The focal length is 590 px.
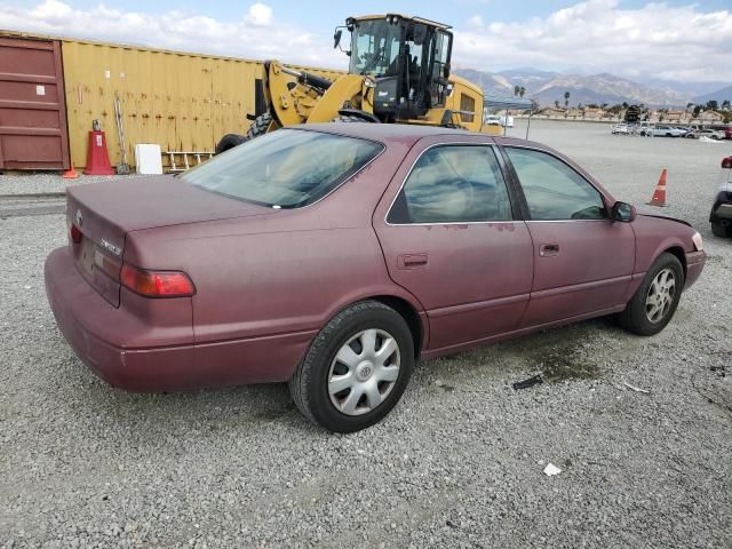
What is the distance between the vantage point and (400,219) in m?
3.02

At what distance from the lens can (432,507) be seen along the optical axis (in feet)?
8.32

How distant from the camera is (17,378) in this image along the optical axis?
3.36m

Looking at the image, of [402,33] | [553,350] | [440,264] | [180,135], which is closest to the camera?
[440,264]

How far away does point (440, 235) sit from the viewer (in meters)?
3.14

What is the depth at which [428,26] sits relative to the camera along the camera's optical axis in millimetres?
10039

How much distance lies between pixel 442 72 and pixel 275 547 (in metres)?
10.0

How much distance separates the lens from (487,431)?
124 inches

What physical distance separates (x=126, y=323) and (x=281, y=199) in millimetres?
931

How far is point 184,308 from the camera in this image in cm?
241

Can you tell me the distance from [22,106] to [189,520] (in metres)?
11.0

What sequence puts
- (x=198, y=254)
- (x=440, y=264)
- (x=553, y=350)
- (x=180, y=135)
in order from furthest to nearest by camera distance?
(x=180, y=135) → (x=553, y=350) → (x=440, y=264) → (x=198, y=254)

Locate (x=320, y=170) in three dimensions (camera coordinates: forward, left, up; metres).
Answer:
(3.09, 0.24, 0.55)

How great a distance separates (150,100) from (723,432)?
39.3 ft

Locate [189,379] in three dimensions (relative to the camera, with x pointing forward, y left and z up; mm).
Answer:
(2527, 762, -451)

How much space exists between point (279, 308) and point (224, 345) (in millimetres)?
287

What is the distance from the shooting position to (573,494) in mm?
2682

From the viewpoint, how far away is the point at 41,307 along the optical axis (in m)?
4.39

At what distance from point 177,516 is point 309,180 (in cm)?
168

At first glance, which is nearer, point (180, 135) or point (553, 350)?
point (553, 350)

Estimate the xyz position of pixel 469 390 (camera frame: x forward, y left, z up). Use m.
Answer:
(3.58, -0.63, -0.71)

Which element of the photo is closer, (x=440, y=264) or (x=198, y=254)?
(x=198, y=254)
